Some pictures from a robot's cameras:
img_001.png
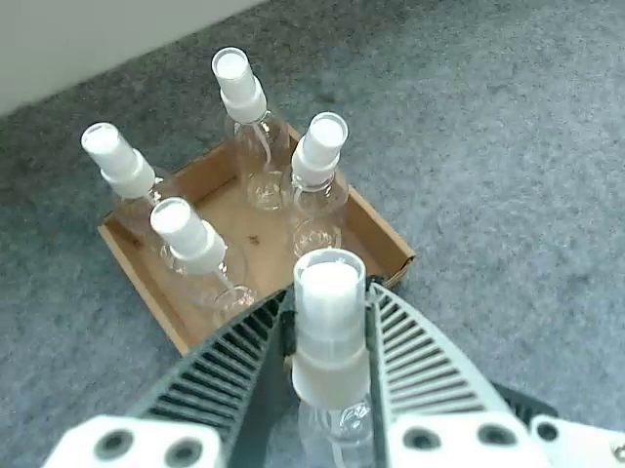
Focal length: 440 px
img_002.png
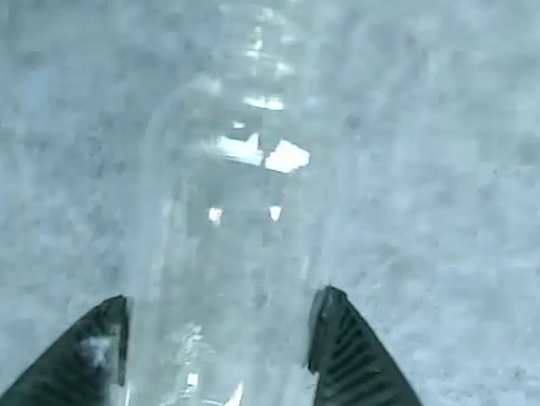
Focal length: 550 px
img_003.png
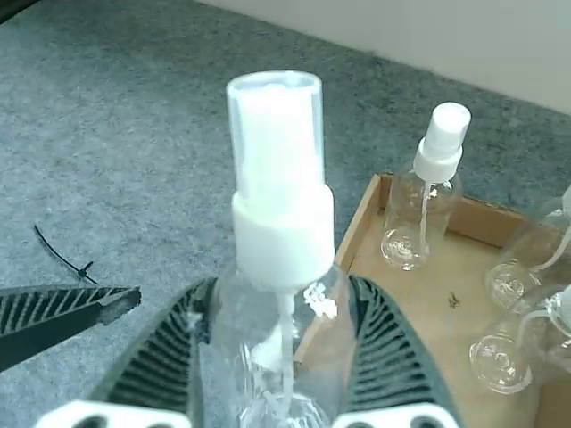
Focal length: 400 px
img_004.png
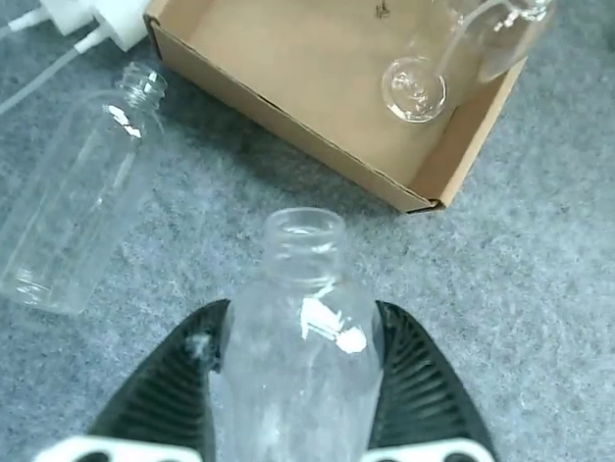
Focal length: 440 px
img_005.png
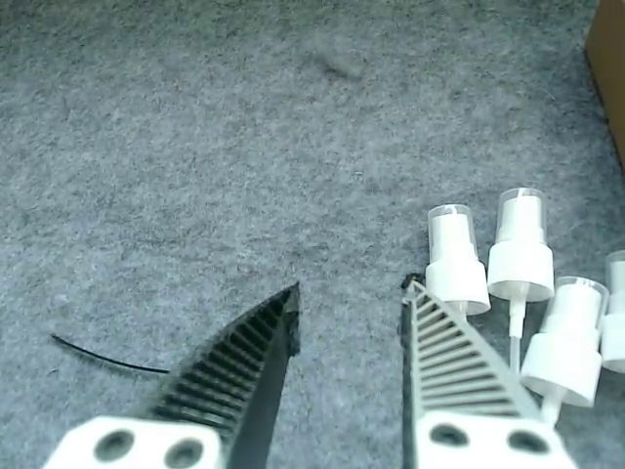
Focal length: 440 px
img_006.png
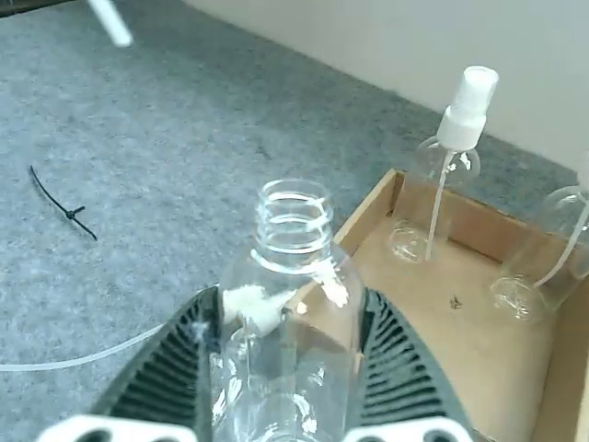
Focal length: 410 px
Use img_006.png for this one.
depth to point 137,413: 8 centimetres.
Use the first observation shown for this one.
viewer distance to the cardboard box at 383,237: 30 centimetres.
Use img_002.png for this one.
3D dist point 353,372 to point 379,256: 7 centimetres.
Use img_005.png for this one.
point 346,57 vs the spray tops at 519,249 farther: Point 346,57.
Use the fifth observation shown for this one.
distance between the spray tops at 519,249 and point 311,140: 11 centimetres.
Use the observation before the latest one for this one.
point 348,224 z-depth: 20 centimetres.
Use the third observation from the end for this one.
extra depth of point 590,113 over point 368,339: 16 centimetres.
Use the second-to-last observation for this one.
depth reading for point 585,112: 20 centimetres.
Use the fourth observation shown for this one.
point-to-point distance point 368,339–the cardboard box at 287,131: 13 centimetres.
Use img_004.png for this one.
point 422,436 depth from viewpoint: 8 centimetres.
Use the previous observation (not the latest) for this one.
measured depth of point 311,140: 22 centimetres.
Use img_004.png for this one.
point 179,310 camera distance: 22 centimetres.
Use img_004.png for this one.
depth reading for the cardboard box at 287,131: 21 centimetres.
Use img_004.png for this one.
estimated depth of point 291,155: 23 centimetres.
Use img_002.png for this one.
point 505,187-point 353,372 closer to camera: Point 353,372.
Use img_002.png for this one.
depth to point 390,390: 9 centimetres.
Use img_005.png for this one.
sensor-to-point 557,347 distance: 15 centimetres.
